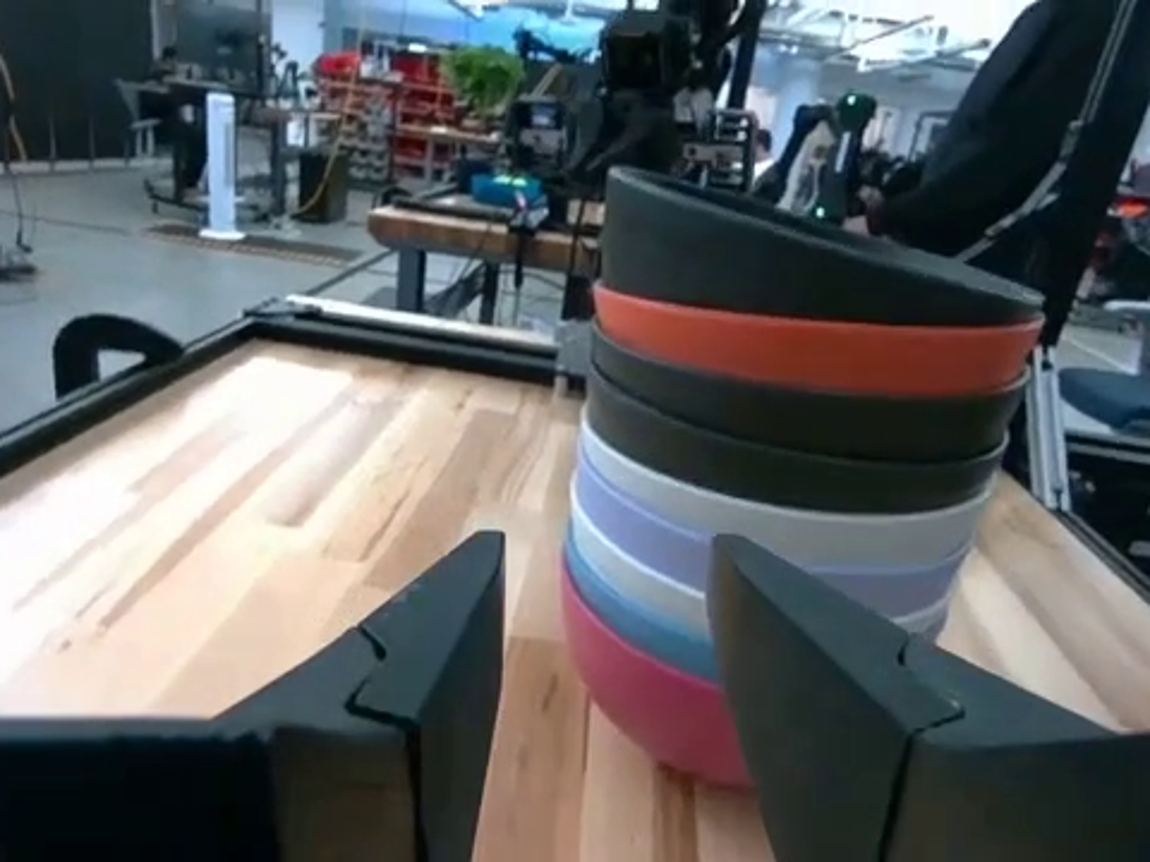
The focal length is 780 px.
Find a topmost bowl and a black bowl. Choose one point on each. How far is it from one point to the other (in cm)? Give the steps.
Topmost bowl: pixel (705, 250), depth ~ 21.5 cm
Black bowl: pixel (935, 429), depth ~ 21.9 cm
Difference in the image plane ~ 8.3 cm
Depth difference = 21.9 - 21.5 = 0.4 cm
Distance = sqrt(difference in the image plane**2 + depth difference**2) = sqrt(8.3**2 + 0.4**2) = 8.3 cm
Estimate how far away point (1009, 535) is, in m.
0.589
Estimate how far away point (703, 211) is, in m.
0.211
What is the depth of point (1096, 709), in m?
0.401
